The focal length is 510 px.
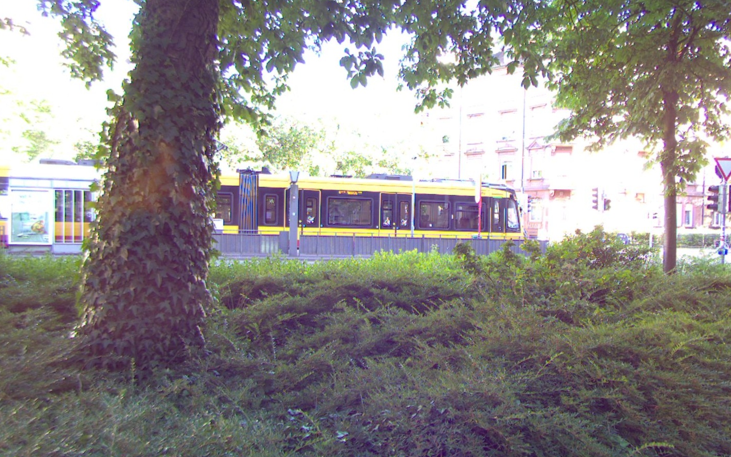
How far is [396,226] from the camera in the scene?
2266cm

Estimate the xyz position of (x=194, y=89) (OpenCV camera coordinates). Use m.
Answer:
(-1.18, -0.92, 3.56)

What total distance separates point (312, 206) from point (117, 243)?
21132mm

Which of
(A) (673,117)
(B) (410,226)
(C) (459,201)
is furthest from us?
(C) (459,201)

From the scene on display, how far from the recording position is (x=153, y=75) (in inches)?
134

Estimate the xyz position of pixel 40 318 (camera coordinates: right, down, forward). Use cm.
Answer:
(-271, 72, 432)

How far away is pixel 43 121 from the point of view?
3391 centimetres

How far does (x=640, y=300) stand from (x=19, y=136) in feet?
131

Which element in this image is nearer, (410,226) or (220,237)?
(220,237)

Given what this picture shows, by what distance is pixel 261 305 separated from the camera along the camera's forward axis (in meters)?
4.58

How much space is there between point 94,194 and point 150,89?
74 cm

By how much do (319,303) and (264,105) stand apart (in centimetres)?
336

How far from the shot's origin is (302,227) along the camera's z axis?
859 inches

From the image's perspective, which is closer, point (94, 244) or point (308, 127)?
point (94, 244)

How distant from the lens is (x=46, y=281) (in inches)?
192

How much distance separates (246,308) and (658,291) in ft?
14.8

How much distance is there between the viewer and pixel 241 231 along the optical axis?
19.3 metres

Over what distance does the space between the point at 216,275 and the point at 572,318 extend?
15.0 ft

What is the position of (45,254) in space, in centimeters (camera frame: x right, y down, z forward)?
(-410, 32, 663)

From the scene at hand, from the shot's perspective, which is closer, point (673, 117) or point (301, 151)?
point (673, 117)

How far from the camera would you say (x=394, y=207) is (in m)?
22.5

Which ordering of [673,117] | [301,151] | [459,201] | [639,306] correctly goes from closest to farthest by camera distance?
[639,306], [673,117], [459,201], [301,151]

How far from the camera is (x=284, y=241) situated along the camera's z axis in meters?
19.6
